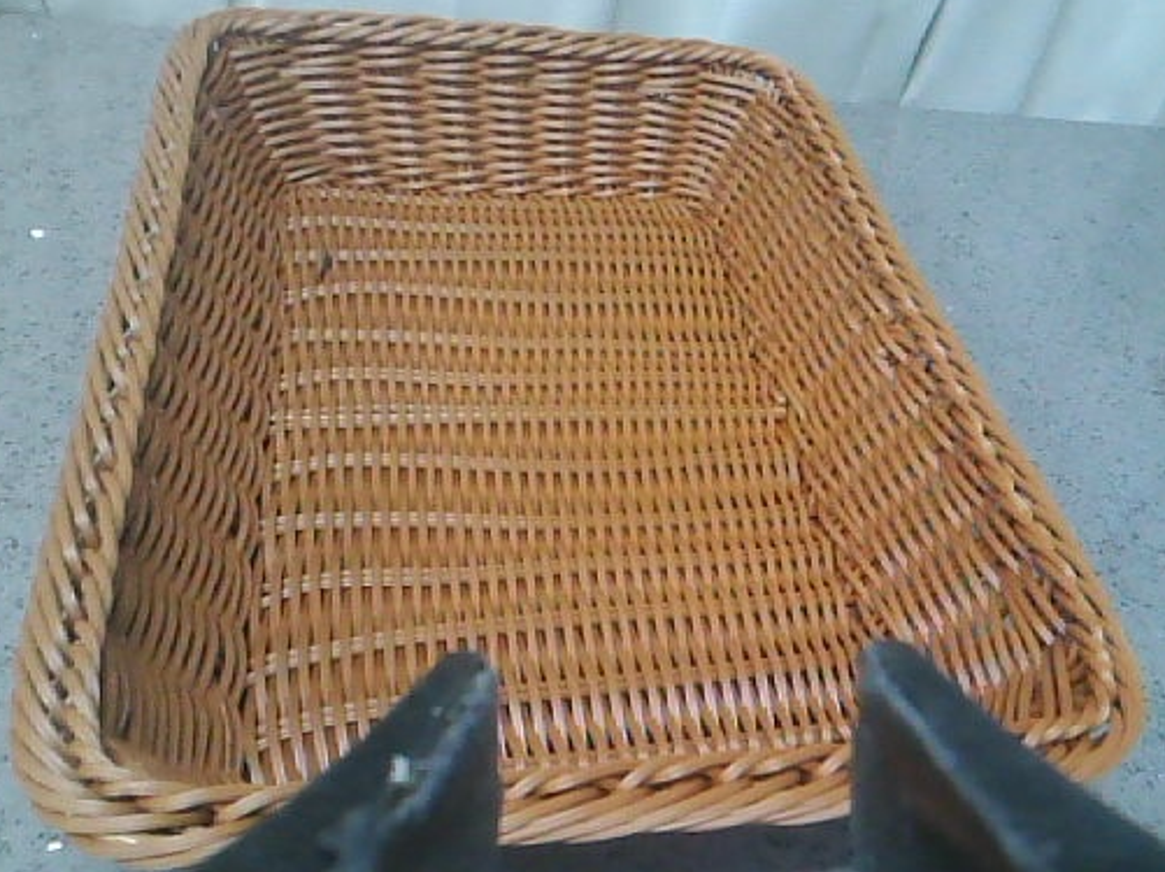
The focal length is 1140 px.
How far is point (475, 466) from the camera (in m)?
0.35
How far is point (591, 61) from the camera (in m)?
0.45
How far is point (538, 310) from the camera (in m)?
0.41
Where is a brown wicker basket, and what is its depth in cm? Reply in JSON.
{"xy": [143, 715], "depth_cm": 23.4}
